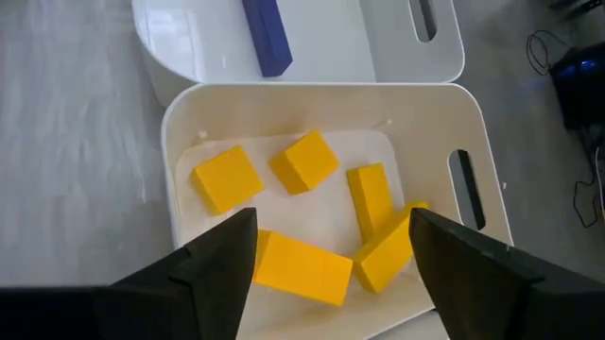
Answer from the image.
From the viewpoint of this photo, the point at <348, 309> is 0.201 meters away.
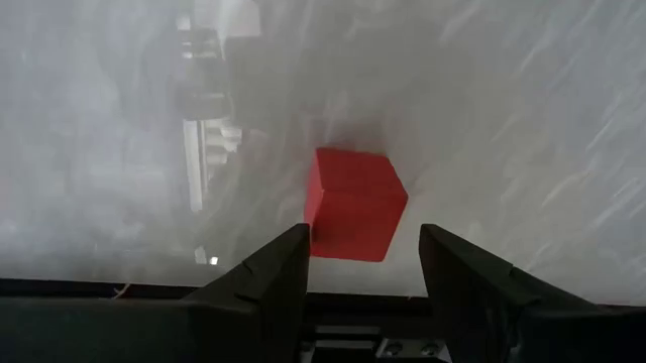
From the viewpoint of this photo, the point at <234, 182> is 0.133 meters away.
